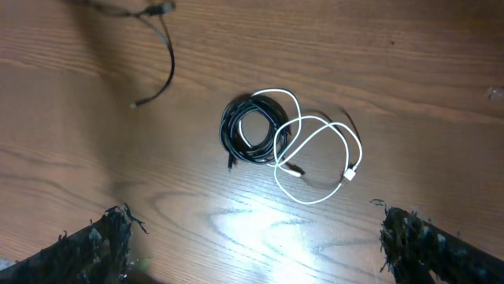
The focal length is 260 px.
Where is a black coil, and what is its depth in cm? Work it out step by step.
Location: (247, 105)
Edges: (249, 95), (258, 163)
Size in pixels = √((258 - 249)² + (163 - 95)²) = 69 px
Real size ≈ 10.7 cm
Depth = focal length × real size / size in pixels = 260 × 10.7 / 69 = 40.3 cm
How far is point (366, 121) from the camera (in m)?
0.366
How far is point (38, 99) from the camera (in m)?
0.523
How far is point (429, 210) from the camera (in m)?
0.356
